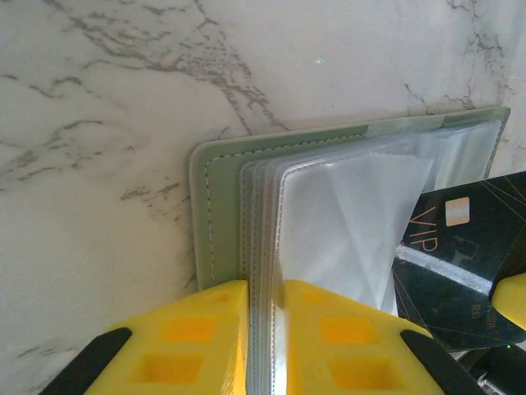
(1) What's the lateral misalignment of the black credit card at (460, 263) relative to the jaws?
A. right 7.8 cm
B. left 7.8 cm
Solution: A
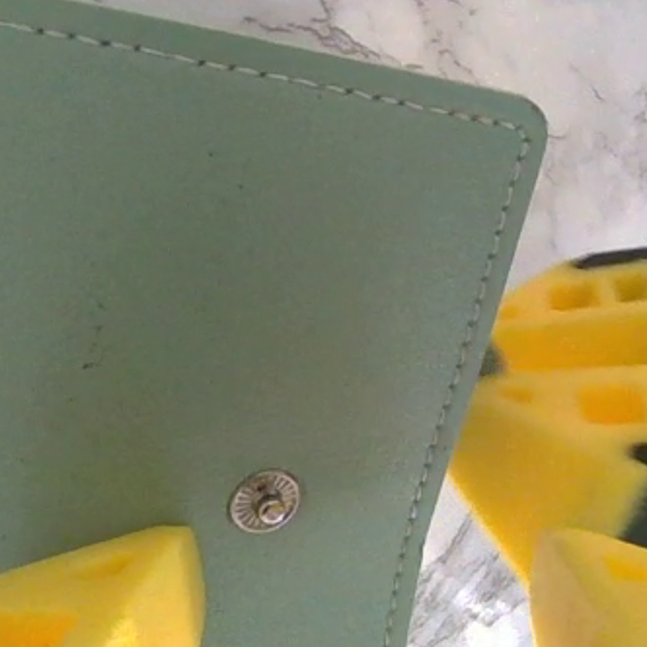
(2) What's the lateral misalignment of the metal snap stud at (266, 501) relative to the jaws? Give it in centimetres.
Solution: Left 1.2 cm
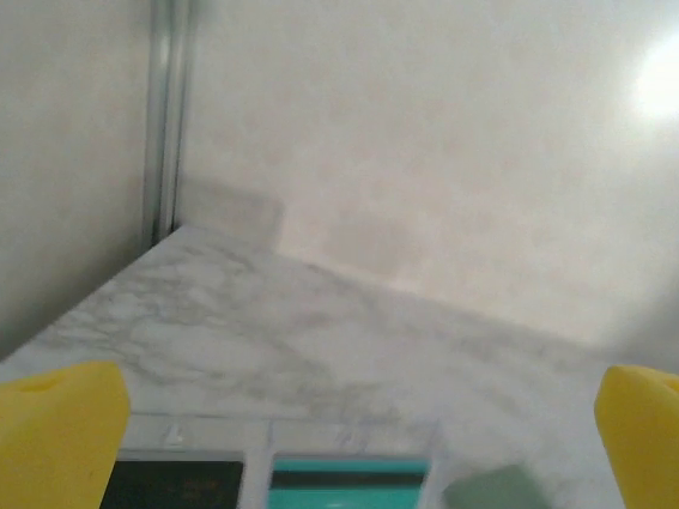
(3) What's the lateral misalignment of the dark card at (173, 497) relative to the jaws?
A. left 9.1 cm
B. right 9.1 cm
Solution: A
